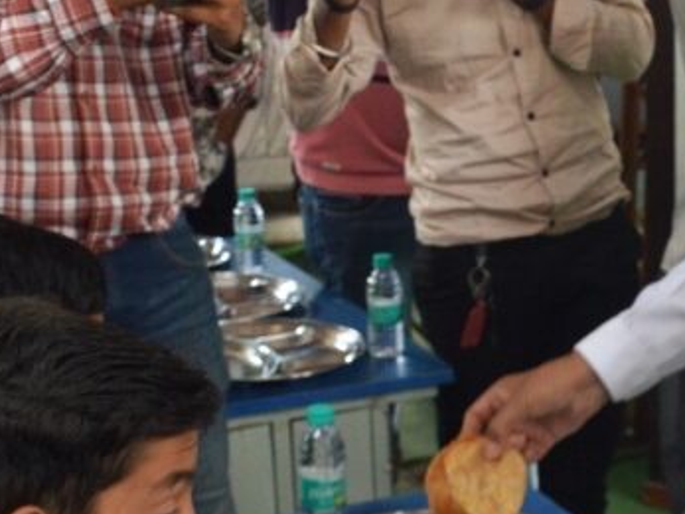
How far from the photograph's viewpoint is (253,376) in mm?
3007

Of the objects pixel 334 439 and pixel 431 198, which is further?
pixel 431 198

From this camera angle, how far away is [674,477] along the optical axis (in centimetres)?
284

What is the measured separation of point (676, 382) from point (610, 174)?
24.1 inches

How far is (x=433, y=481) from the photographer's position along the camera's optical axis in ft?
5.93

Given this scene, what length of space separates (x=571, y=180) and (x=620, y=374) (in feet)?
4.83

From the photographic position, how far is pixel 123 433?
5.23ft

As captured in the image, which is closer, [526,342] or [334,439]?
[334,439]

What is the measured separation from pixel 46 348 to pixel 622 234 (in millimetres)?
1890

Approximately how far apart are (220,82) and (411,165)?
96 cm

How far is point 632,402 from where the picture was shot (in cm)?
463

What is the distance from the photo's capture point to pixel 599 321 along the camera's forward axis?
3.24m

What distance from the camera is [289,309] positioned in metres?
3.42

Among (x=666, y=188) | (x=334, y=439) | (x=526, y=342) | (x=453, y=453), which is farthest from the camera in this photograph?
(x=666, y=188)

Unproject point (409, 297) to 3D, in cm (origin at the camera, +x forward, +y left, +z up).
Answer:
(421, -18, -11)

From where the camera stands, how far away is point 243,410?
289 centimetres

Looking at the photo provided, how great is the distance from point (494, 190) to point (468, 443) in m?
1.44

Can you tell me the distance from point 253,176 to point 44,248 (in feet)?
19.8

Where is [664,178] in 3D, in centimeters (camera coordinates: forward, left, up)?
(433, -90, 22)

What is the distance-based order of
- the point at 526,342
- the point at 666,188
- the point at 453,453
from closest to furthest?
1. the point at 453,453
2. the point at 526,342
3. the point at 666,188

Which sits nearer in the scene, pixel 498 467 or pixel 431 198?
pixel 498 467

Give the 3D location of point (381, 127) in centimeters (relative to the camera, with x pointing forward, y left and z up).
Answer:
(366, -9, 30)

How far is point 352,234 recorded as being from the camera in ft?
12.2
